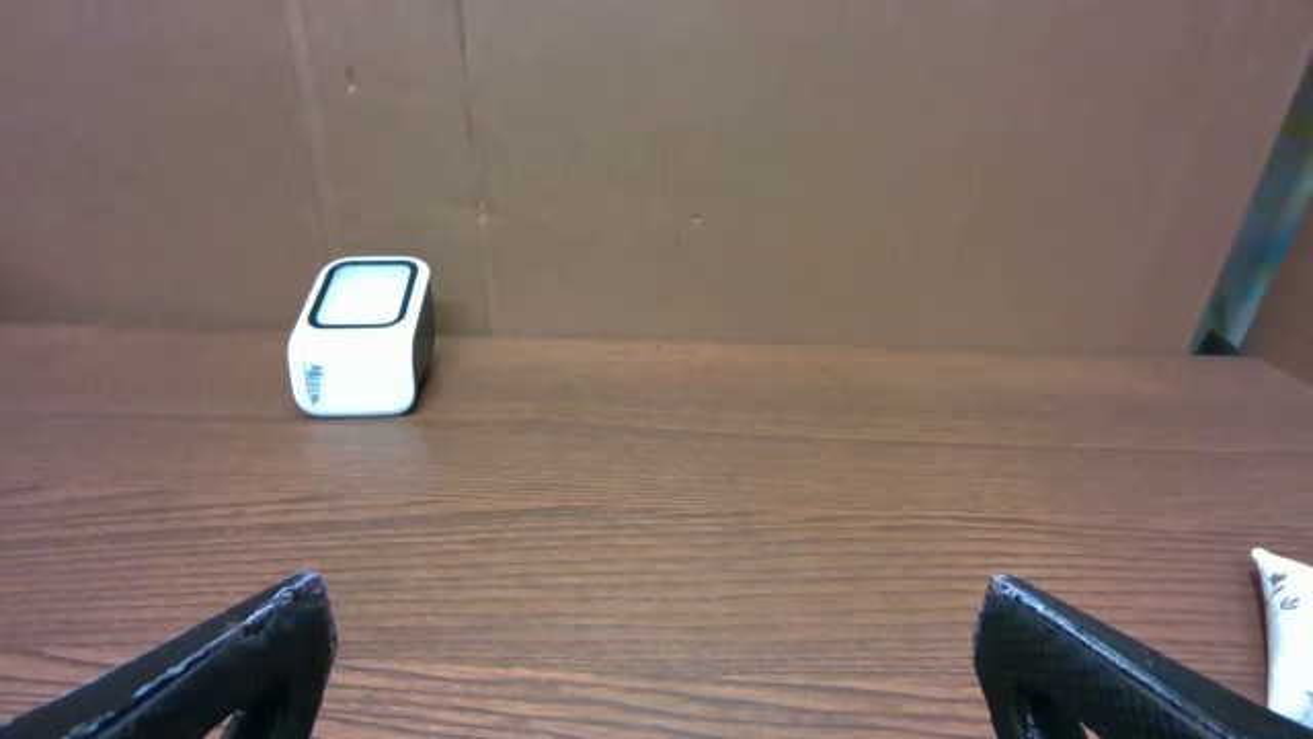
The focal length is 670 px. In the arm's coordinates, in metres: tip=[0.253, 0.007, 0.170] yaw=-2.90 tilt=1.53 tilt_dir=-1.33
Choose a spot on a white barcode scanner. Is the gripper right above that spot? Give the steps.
White barcode scanner: pixel (362, 335)
Going straight down, the gripper lands: below the image
Offset right in the image ≈ -0.211 m
Offset up in the image ≈ 0.372 m
Image right, in the arm's axes = (cos(yaw), sin(yaw)) = (cos(-2.90), sin(-2.90)) = (-0.971, -0.239)
Image up, in the arm's axes = (-sin(yaw), cos(yaw)) = (0.239, -0.971)
Move = offset right * image right + offset up * image up = -0.211 * (-0.971, -0.239) + 0.372 * (0.239, -0.971) = (0.294, -0.311) m
New position = tip + move = (0.253, 0.007) + (0.294, -0.311) = (0.547, -0.304) m
Distance to move = sqrt(0.294^2 + (-0.311)^2) = 0.428 m
Lined up (within 0.02 m)? 0.428 >= 0.02, so no
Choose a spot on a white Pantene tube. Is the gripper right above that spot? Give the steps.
White Pantene tube: pixel (1283, 573)
Going straight down, the gripper lands: below the image
Offset right in the image ≈ 0.325 m
Offset up in the image ≈ 0.188 m
Image right, in the arm's axes = (cos(yaw), sin(yaw)) = (cos(-2.90), sin(-2.90)) = (-0.971, -0.239)
Image up, in the arm's axes = (-sin(yaw), cos(yaw)) = (0.239, -0.971)
Move = offset right * image right + offset up * image up = 0.325 * (-0.971, -0.239) + 0.188 * (0.239, -0.971) = (-0.271, -0.260) m
New position = tip + move = (0.253, 0.007) + (-0.271, -0.260) = (-0.018, -0.253) m
Distance to move = sqrt((-0.271)^2 + (-0.260)^2) = 0.376 m
Lined up (within 0.02 m)? 0.376 >= 0.02, so no
